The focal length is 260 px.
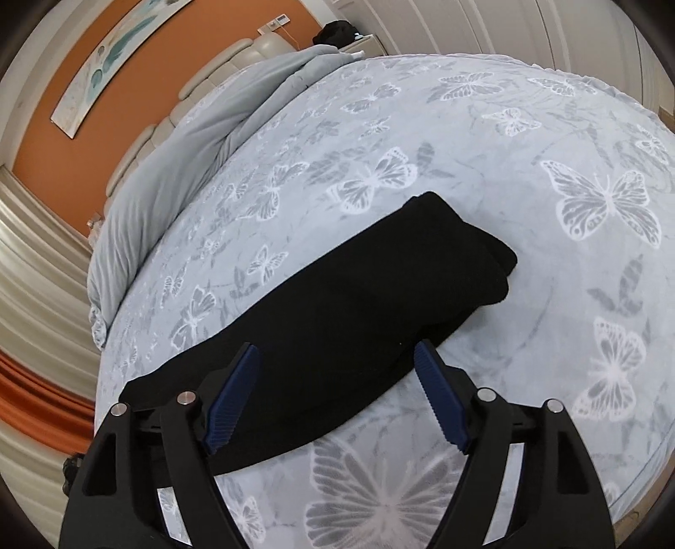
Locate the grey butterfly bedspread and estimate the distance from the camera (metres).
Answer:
(484, 139), 0.231 metres

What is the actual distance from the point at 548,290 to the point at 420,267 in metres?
0.101

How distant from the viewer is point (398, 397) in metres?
0.166

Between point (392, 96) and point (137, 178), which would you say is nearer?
point (392, 96)

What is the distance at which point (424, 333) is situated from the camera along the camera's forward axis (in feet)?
0.582

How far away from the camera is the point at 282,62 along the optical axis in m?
0.855

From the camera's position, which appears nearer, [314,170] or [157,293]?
[314,170]

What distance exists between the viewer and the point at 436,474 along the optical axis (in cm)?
12.1

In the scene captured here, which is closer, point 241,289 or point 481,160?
point 481,160

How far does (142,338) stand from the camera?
0.512 meters

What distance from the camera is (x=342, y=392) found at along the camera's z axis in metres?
0.184

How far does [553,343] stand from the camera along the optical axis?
0.121 meters

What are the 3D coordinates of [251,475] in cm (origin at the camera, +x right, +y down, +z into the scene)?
(-8.2, 19.4, 18.6)

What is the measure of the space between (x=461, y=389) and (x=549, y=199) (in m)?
0.196

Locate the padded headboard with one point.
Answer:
(220, 58)

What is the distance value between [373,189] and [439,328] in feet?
0.597

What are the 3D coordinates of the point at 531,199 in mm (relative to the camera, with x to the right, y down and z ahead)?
(171, -66, 173)

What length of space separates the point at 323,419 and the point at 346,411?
2.2 cm

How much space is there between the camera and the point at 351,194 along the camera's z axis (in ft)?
1.009

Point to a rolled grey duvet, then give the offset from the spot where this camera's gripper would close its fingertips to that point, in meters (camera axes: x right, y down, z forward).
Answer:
[198,139], offset (-0.500, -0.524, 0.626)
